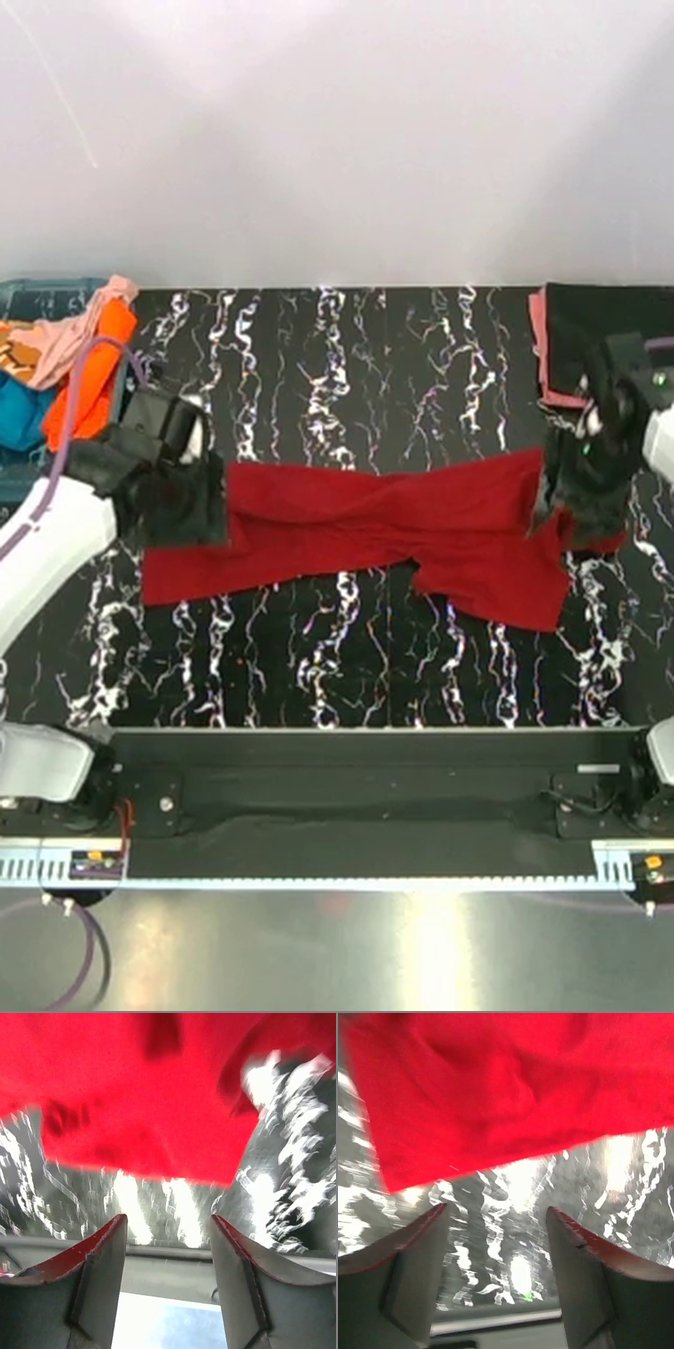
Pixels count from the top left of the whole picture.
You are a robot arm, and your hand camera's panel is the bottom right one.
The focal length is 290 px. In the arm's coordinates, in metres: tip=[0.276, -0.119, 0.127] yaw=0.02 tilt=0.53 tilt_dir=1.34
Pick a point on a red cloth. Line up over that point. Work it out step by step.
Red cloth: pixel (544, 1083)
Going straight down, the gripper lands at: (480, 1150)
Offset right in the image ≈ 0.053 m
Offset up in the image ≈ 0.059 m
Image right, in the arm's axes = (cos(yaw), sin(yaw)) = (cos(0.02), sin(0.02)) = (1.000, 0.020)
Image up, in the arm's axes = (-sin(yaw), cos(yaw)) = (-0.020, 1.000)
Move = offset right · image right + offset up · image up = 0.053 · (1.000, 0.020) + 0.059 · (-0.020, 1.000) = (0.052, 0.060) m
New position = tip + move = (0.276, -0.119) + (0.052, 0.060) = (0.328, -0.059) m
Length of the move = √(0.052² + 0.060²) = 0.079 m
Already lined up (within 0.02 m)? 0.079 ≥ 0.02, so no
